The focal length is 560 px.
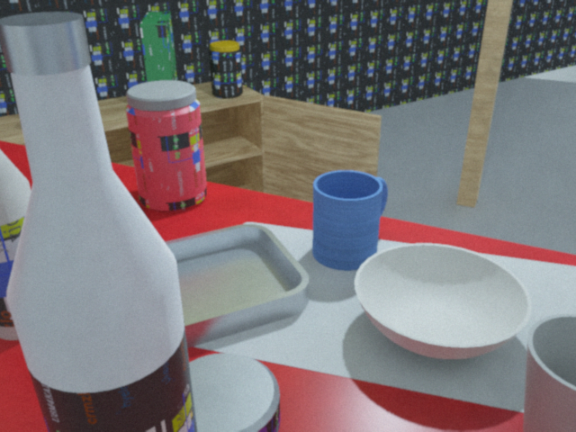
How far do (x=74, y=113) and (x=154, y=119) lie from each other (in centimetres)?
43.8

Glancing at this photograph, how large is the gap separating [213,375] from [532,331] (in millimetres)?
226

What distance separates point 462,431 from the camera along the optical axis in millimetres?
409

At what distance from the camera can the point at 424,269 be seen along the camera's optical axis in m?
0.549

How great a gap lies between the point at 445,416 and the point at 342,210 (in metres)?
0.215

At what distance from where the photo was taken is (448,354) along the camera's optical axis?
0.433m

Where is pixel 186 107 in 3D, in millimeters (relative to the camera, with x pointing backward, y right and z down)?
(-654, -118, -127)

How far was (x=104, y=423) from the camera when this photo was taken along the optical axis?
0.256 metres

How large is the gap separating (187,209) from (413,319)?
0.329 meters

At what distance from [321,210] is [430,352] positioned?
18.9cm

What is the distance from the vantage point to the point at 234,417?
1.238 ft

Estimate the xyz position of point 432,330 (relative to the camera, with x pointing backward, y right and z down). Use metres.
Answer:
(-0.499, 0.129, 0.102)

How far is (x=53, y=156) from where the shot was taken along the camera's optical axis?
0.216 metres

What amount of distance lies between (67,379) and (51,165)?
0.309 feet

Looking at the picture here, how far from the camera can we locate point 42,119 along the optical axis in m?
0.209

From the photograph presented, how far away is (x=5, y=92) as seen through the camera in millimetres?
2604

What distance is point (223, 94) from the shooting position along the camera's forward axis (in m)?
1.497

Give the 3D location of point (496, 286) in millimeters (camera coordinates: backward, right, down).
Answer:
(-515, 191, 65)

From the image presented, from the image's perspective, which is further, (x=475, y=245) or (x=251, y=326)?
(x=475, y=245)
